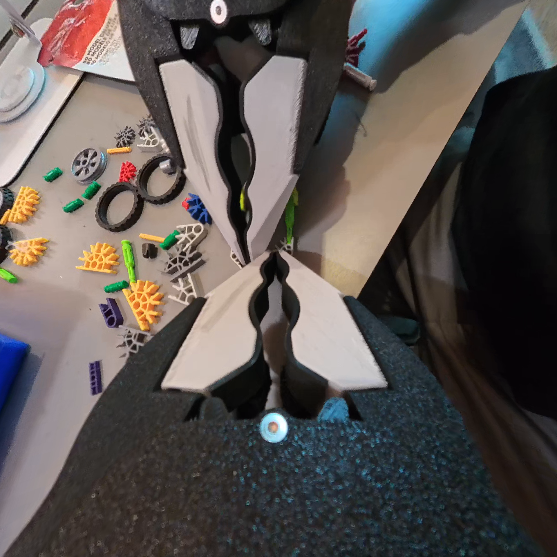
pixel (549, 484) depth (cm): 16.2
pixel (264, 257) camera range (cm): 12.5
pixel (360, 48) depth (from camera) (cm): 17.8
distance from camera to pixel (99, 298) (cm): 18.6
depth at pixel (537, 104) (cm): 14.8
